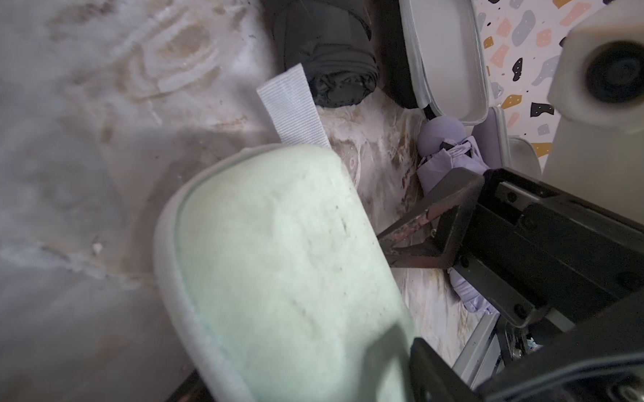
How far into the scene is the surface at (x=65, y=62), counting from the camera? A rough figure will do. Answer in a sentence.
The depth is 0.08 meters.
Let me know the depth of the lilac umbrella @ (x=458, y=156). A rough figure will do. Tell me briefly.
About 0.20 meters from the camera.
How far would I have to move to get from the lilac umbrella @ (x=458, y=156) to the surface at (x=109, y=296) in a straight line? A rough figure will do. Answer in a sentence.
The distance is about 0.22 meters.
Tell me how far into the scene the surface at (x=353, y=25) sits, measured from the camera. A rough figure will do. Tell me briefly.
0.14 meters, roughly.
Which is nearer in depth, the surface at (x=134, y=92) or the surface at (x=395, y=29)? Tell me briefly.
Looks like the surface at (x=134, y=92).
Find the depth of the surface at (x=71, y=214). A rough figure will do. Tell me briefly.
0.07 meters or so.
